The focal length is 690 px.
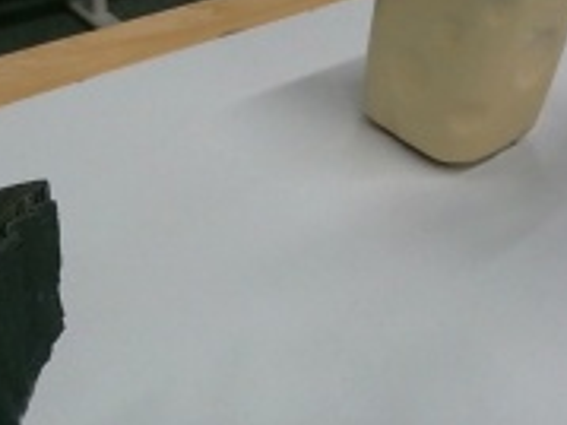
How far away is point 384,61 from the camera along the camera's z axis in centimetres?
36.8

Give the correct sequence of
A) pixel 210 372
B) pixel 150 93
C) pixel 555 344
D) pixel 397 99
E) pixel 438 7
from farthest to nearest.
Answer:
pixel 150 93 > pixel 397 99 > pixel 438 7 > pixel 555 344 > pixel 210 372

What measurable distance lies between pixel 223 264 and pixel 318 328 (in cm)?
5.3

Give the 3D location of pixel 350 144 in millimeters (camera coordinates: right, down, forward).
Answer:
(37, -38, 388)

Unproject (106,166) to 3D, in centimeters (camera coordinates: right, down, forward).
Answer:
(-9.2, -2.4, 35.4)

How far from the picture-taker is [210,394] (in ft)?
0.826

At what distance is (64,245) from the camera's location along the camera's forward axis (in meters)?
0.306

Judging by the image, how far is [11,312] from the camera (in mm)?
80

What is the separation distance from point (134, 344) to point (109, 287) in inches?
1.32

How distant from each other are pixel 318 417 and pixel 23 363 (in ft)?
0.587

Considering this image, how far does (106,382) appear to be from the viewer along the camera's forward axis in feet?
0.826

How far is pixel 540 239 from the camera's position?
1.104 feet

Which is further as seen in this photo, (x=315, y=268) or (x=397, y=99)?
(x=397, y=99)

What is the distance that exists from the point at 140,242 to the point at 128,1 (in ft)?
6.048

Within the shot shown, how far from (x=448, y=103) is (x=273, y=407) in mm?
182

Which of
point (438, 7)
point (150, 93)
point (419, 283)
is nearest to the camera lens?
point (419, 283)

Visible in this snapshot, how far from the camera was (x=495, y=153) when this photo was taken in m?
0.393

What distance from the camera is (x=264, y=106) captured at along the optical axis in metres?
0.412

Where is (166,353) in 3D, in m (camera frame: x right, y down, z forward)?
(-0.045, 0.054, 0.264)

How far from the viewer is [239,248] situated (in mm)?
313

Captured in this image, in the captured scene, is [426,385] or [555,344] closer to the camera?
[426,385]

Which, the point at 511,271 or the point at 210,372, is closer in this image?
the point at 210,372

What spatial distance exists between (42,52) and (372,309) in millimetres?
325
